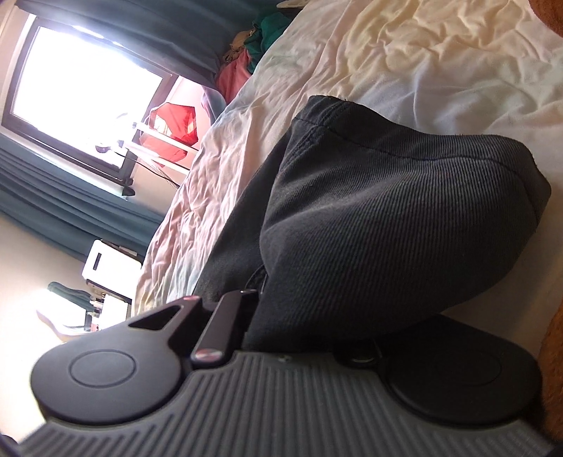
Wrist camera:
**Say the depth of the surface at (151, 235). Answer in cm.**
About 175.9 centimetres

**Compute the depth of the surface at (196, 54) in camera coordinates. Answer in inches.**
About 45.1 inches

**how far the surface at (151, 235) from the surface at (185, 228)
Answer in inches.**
About 57.7 inches

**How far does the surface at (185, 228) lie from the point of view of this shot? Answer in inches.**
About 20.6 inches

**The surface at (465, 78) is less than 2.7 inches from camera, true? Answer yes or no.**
No

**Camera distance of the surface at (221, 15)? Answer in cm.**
About 114.4 centimetres

